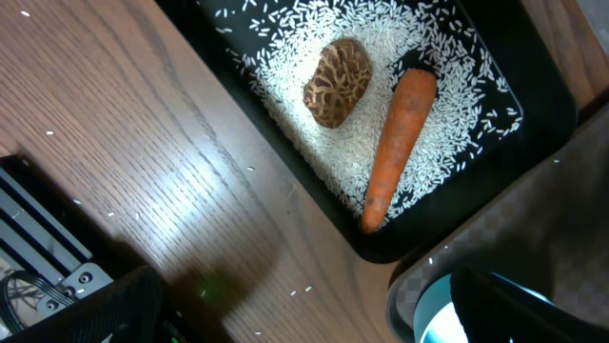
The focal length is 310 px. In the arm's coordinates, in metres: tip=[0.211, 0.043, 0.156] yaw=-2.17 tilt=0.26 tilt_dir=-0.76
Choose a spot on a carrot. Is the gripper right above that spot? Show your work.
Carrot: at (415, 90)
Going straight down, the gripper lands at: (297, 174)
Offset right in the image ~ 0.084 m
Offset up in the image ~ 0.066 m
Image right, in the arm's axes = (cos(yaw), sin(yaw)) = (cos(-2.17), sin(-2.17)) = (-0.564, -0.826)
Image up, in the arm's axes = (-sin(yaw), cos(yaw)) = (0.826, -0.564)
Move = offset right * image right + offset up * image up = 0.084 * (-0.564, -0.826) + 0.066 * (0.826, -0.564) = (0.007, -0.107) m
Goal = tip + move = (0.211, 0.043) + (0.007, -0.107) = (0.218, -0.064) m
Distance to move = sqrt(0.007**2 + (-0.107)**2) = 0.107 m
Lined up (within 0.02 m)? 0.107 >= 0.02, so no
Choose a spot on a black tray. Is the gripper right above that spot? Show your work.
Black tray: at (413, 232)
Going straight down, the gripper lands at: (297, 174)
Offset right in the image ~ 0.099 m
Offset up in the image ~ -0.050 m
Image right, in the arm's axes = (cos(yaw), sin(yaw)) = (cos(-2.17), sin(-2.17)) = (-0.564, -0.826)
Image up, in the arm's axes = (-sin(yaw), cos(yaw)) = (0.826, -0.564)
Move = offset right * image right + offset up * image up = 0.099 * (-0.564, -0.826) + (-0.050) * (0.826, -0.564) = (-0.097, -0.054) m
Goal = tip + move = (0.211, 0.043) + (-0.097, -0.054) = (0.114, -0.011) m
Distance to move = sqrt((-0.097)**2 + (-0.054)**2) = 0.111 m
Lined up (within 0.02 m)? 0.111 >= 0.02, so no
